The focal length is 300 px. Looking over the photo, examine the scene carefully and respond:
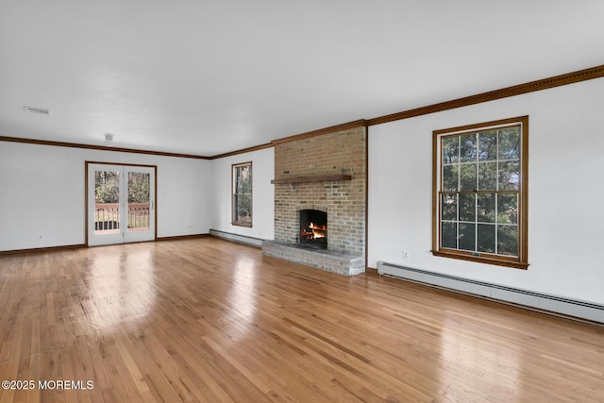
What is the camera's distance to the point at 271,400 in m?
1.92

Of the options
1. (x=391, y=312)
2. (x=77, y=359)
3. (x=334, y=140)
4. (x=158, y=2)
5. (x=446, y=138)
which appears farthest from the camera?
(x=334, y=140)

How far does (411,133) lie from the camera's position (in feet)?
14.9

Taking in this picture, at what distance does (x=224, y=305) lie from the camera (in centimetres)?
357

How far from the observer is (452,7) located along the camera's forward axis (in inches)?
80.4

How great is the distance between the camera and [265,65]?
296cm

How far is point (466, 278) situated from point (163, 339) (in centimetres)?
357

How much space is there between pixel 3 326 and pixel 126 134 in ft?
13.4

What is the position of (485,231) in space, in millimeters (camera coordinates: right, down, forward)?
(2315, 381, 3840)

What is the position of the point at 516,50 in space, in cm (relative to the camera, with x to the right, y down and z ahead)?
(187, -131, 265)

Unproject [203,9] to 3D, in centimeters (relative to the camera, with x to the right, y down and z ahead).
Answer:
(-67, -130, 206)

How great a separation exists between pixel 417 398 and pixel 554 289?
2.41 m

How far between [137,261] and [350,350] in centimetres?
490

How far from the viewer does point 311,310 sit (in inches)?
134

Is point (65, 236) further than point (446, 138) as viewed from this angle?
Yes

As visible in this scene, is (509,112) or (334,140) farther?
(334,140)

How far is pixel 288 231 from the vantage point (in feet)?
21.4

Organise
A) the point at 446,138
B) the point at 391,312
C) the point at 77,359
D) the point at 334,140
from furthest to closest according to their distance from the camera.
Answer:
the point at 334,140 → the point at 446,138 → the point at 391,312 → the point at 77,359

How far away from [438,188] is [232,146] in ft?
16.7

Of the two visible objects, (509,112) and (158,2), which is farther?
(509,112)

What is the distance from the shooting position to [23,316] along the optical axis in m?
3.21

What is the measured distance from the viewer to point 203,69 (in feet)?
9.98

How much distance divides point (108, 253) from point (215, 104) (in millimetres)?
4693
